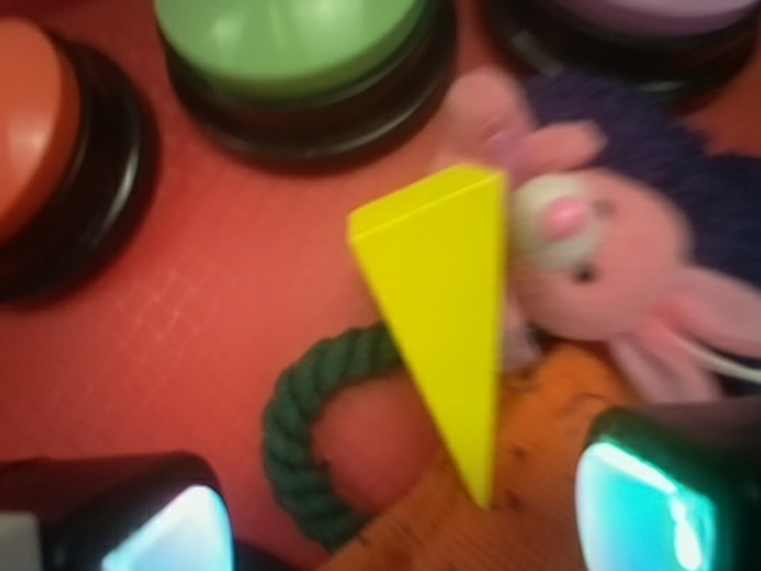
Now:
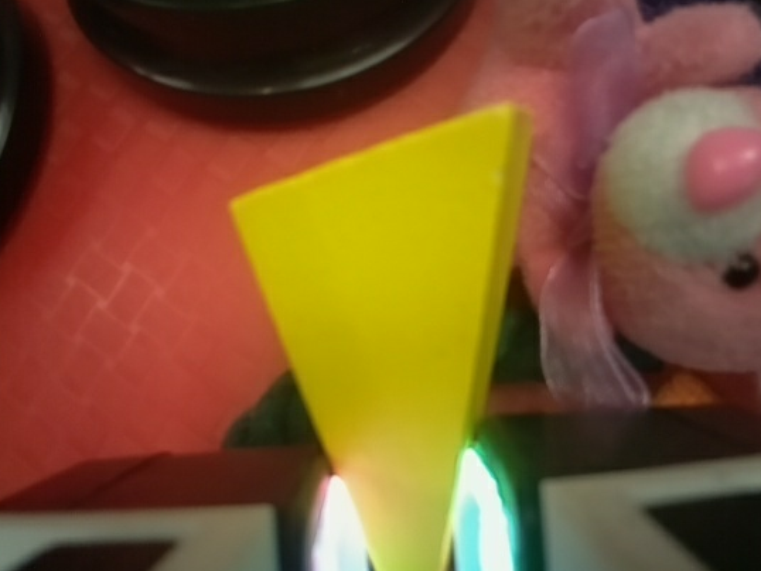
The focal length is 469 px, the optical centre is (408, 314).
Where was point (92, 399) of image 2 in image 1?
[186, 356]
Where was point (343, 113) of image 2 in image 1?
[359, 166]
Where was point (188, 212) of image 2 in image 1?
[254, 232]
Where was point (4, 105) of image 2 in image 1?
[133, 156]
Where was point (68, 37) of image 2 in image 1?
[166, 104]
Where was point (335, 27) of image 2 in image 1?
[355, 114]
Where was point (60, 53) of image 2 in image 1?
[160, 116]
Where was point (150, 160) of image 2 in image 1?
[228, 196]
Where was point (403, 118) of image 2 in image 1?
[400, 169]
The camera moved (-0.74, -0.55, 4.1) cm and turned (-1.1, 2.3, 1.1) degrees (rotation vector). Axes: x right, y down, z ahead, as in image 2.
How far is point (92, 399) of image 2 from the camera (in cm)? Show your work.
Same point in image 1: (186, 356)
Lens distortion: too large to triangulate
Estimated depth ≈ 8.3 cm
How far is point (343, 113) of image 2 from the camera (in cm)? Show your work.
Same point in image 1: (359, 166)
Lens distortion: small
Corrected for the turn = (359, 166) rotated by (1.1, -2.3, -1.1) degrees = (337, 156)
Shift in y = 156 - 113 = 43 px
Pixels from centre = 156 - 314 = -158 px
Depth = (focal length · move down - pixels from centre · move ahead) / shift = (469 · (-0.55) - (-158) · 4.1) / 43 = (-257.95 - (-647.8)) / 43 = 389.85 / 43 = 9.1 cm
